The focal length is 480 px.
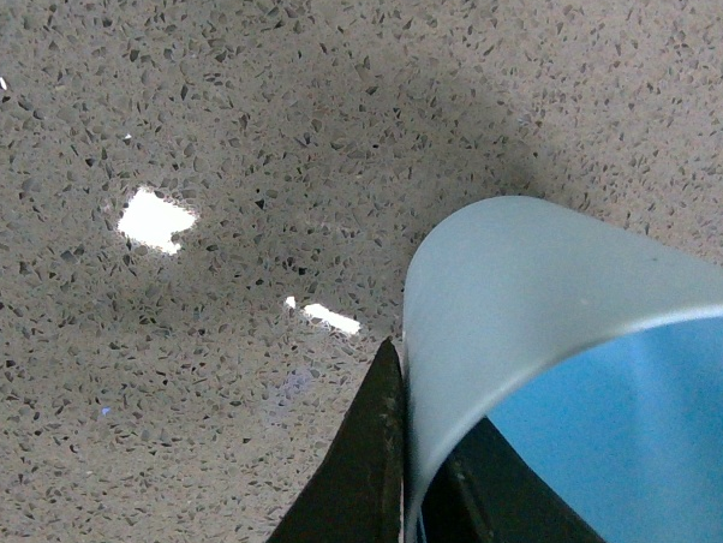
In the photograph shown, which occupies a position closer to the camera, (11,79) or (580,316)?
(580,316)

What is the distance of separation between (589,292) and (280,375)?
9.6cm

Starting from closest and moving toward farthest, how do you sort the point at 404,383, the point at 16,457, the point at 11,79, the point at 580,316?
the point at 580,316 < the point at 404,383 < the point at 11,79 < the point at 16,457

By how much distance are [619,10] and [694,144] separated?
0.052 meters

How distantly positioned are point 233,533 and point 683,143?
193mm

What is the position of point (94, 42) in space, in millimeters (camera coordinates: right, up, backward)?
(-61, 52, -108)

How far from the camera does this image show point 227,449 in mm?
144

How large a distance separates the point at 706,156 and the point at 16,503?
237 millimetres

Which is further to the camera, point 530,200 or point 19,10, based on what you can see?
point 530,200

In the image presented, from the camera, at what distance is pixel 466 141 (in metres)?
0.137

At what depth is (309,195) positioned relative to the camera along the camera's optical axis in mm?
130

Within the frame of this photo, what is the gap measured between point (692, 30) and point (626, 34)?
24mm

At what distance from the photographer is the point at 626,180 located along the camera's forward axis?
0.154m

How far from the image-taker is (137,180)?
11.8 cm

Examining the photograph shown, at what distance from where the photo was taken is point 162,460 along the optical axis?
13.9 cm

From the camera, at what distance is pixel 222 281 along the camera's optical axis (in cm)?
13.0

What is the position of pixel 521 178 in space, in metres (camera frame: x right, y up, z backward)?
(0.048, 0.028, -0.144)

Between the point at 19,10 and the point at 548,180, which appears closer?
the point at 19,10

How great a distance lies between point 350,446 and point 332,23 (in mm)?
101

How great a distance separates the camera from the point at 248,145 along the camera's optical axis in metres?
0.122

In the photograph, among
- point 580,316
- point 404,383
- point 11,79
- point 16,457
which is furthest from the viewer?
point 16,457

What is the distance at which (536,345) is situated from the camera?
0.065m

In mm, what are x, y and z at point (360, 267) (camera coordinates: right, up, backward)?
(0, 1, -139)
